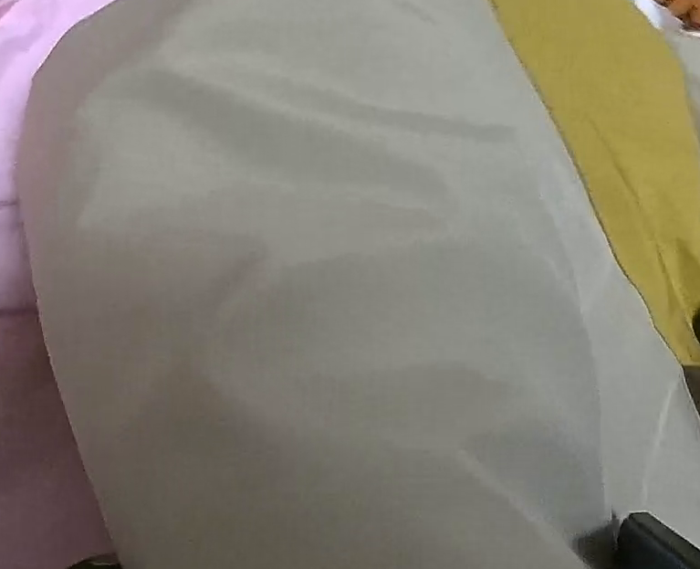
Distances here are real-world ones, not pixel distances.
Input: How far apart, point to point, are pixel (11, 478) and pixel (47, 450)?
Output: 0.5in
Input: How far is it from pixel (652, 2) over to pixel (16, 270)?
Output: 15.5in
Input: distance camera pixel (694, 287)
Output: 7.5in
Input: distance between pixel (47, 511) and pixel (409, 560)?
Output: 4.0in
Input: Depth comparison between pixel (16, 270) and pixel (47, 511): which is farther?
Output: Pixel (16, 270)
